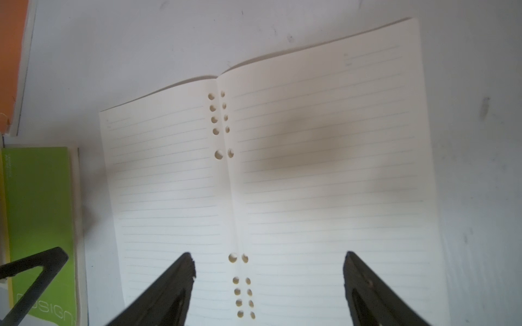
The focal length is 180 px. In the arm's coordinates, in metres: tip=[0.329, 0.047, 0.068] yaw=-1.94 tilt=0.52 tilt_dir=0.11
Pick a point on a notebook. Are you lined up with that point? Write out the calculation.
Notebook: at (270, 165)
Spot straight below the gripper: (281, 224)
Error right in the picture ≈ -0.009 m
Error up in the picture ≈ 0.047 m
Picture right, in the arm's axes = (cos(yaw), sin(yaw)) = (cos(-1.94), sin(-1.94)) = (-0.361, -0.933)
Picture up, in the arm's axes = (-sin(yaw), cos(yaw)) = (0.933, -0.361)
Move = error right · picture right + error up · picture up = -0.009 · (-0.361, -0.933) + 0.047 · (0.933, -0.361) = (0.047, -0.009) m
Goal = tip + move = (0.329, 0.047) + (0.047, -0.009) = (0.376, 0.038) m
Length of the move = √(0.047² + (-0.009)²) = 0.048 m
Lined up (within 0.02 m)? 0.048 ≥ 0.02, so no
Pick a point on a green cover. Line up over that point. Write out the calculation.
Green cover: at (46, 223)
Spot straight below the gripper: (281, 224)
Error right in the picture ≈ -0.298 m
Error up in the picture ≈ -0.026 m
Picture right, in the arm's axes = (cos(yaw), sin(yaw)) = (cos(-1.94), sin(-1.94)) = (-0.361, -0.933)
Picture up, in the arm's axes = (-sin(yaw), cos(yaw)) = (0.933, -0.361)
Move = error right · picture right + error up · picture up = -0.298 · (-0.361, -0.933) + (-0.026) · (0.933, -0.361) = (0.083, 0.287) m
Goal = tip + move = (0.329, 0.047) + (0.083, 0.287) = (0.412, 0.334) m
Length of the move = √(0.083² + 0.287²) = 0.299 m
Lined up before moving (within 0.02 m)? 0.299 ≥ 0.02, so no
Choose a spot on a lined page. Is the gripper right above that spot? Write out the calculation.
Lined page: at (330, 165)
Spot straight below the gripper: (281, 224)
Error right in the picture ≈ 0.039 m
Error up in the picture ≈ 0.047 m
Picture right, in the arm's axes = (cos(yaw), sin(yaw)) = (cos(-1.94), sin(-1.94)) = (-0.361, -0.933)
Picture up, in the arm's axes = (-sin(yaw), cos(yaw)) = (0.933, -0.361)
Move = error right · picture right + error up · picture up = 0.039 · (-0.361, -0.933) + 0.047 · (0.933, -0.361) = (0.030, -0.053) m
Goal = tip + move = (0.329, 0.047) + (0.030, -0.053) = (0.359, -0.006) m
Length of the move = √(0.030² + (-0.053)²) = 0.061 m
Lined up (within 0.02 m)? 0.061 ≥ 0.02, so no
